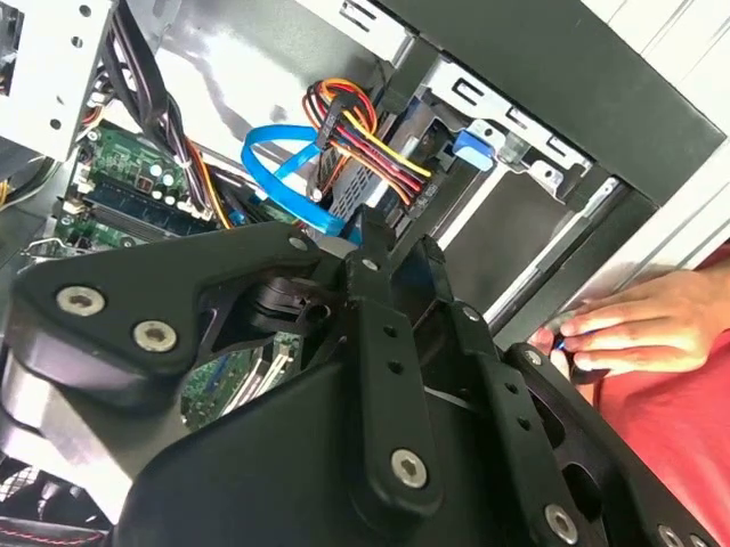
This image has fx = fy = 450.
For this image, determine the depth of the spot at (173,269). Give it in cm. 8.3 cm
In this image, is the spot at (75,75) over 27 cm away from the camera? no
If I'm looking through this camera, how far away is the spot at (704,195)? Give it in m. 0.409 m
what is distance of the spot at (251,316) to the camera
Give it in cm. 10.6 cm
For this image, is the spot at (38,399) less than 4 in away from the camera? yes
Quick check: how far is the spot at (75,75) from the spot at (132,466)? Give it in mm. 144 mm
